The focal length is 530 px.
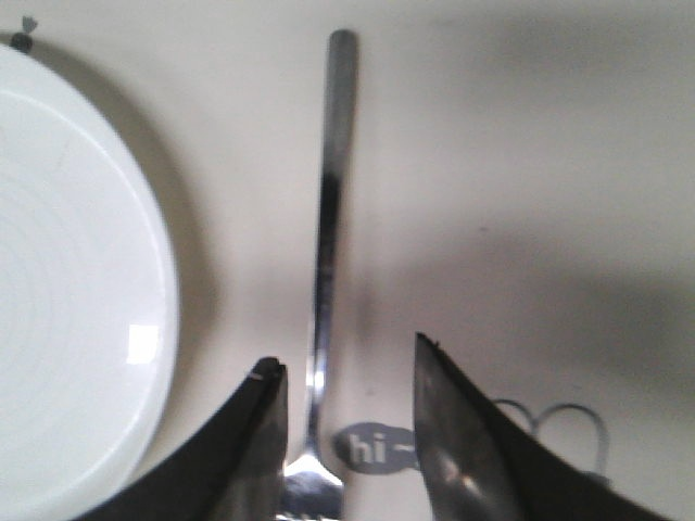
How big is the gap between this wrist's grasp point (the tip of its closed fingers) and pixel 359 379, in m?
0.067

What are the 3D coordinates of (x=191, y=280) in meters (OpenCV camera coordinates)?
(-0.053, 0.011, 0.186)

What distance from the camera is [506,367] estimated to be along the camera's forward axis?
0.176m

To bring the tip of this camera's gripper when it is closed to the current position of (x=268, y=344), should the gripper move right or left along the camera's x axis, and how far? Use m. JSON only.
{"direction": "left", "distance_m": 0.029}

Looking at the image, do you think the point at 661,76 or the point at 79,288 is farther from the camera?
the point at 79,288

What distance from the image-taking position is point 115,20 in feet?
0.598

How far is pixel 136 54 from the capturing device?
7.20 inches

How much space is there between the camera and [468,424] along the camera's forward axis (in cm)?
8.3

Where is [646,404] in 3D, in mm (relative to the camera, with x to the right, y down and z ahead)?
(96, 50, 172)

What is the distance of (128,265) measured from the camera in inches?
7.15

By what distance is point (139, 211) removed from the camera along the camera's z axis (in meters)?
0.176

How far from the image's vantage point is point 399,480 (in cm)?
18.3

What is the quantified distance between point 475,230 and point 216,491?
127mm

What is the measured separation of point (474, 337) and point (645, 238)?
0.202 feet

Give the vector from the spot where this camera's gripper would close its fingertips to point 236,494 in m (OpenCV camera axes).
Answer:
(-0.017, 0.000, -0.047)

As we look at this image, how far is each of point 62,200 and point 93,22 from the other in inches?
2.41

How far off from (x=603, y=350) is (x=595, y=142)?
0.216 feet

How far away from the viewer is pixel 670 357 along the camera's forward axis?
170 millimetres

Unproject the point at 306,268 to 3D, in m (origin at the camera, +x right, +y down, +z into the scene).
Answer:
(-0.013, 0.007, 0.182)

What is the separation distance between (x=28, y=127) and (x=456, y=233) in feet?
0.477

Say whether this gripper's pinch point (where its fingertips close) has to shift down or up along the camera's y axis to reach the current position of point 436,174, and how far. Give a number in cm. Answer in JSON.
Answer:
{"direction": "up", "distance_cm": 5.6}

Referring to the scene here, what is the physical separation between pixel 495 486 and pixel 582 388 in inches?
4.80

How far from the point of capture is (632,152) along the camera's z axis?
0.552 feet
